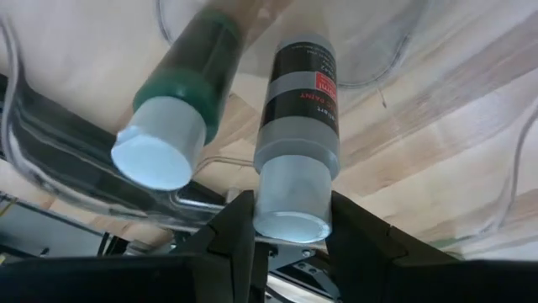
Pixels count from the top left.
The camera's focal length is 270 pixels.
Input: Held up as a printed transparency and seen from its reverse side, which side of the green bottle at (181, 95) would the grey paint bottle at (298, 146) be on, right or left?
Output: left
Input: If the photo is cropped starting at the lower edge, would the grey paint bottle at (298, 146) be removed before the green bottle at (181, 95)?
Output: yes
